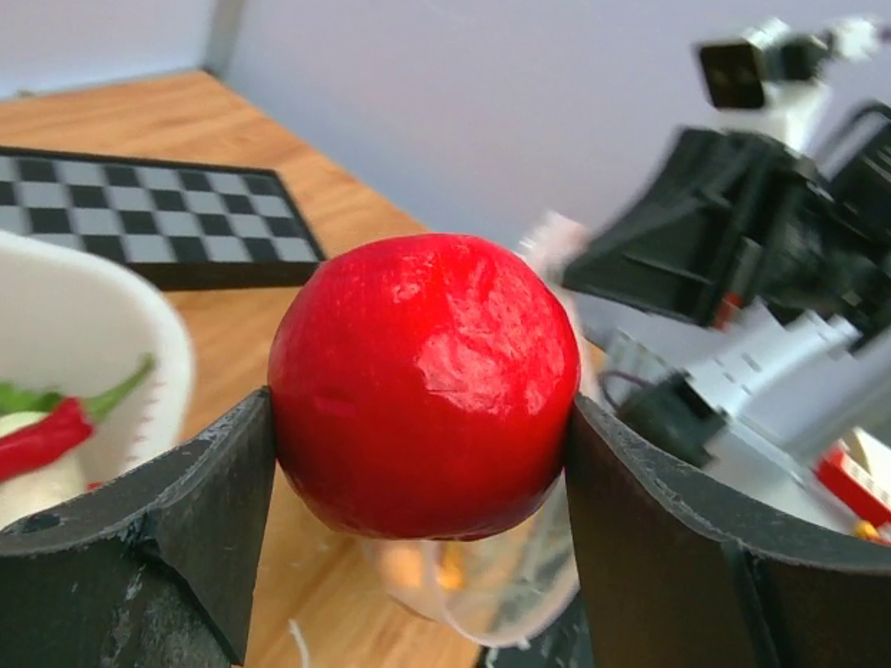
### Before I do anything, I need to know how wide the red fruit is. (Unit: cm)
6.6 cm.

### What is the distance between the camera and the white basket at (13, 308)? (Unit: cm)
37.6 cm.

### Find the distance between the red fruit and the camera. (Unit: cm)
11.8 cm.

